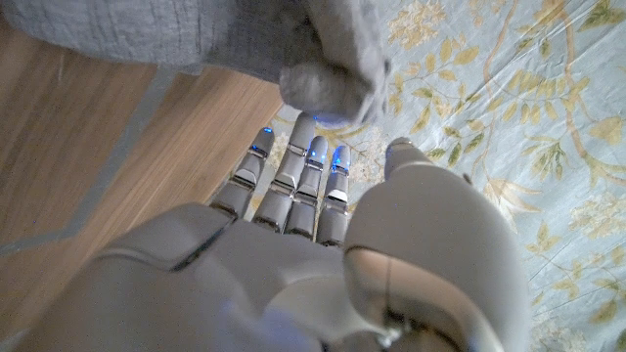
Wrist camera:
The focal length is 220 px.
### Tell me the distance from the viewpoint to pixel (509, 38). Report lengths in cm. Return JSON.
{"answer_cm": 35.7}

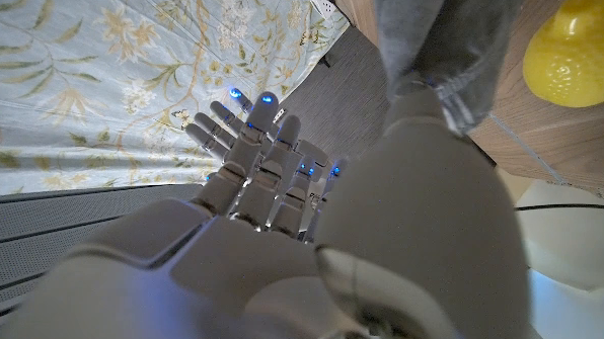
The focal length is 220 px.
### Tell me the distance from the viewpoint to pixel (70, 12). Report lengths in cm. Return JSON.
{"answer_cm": 37.9}

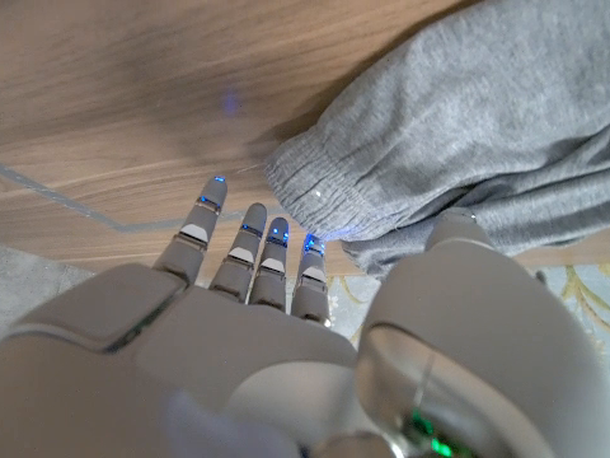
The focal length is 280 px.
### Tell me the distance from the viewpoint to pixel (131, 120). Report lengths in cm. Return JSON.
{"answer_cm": 16.8}

